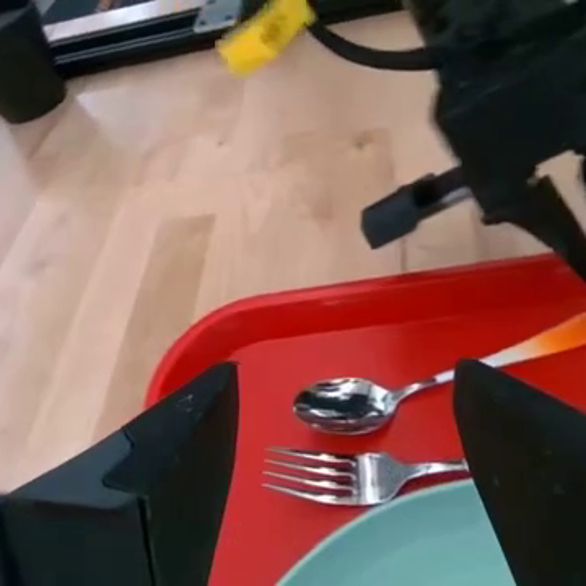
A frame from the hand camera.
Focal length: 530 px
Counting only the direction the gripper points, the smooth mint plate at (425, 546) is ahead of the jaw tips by 7.4 cm.
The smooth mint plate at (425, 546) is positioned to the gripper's right.
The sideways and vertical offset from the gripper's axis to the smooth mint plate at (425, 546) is 4.3 cm right and 11.6 cm down.
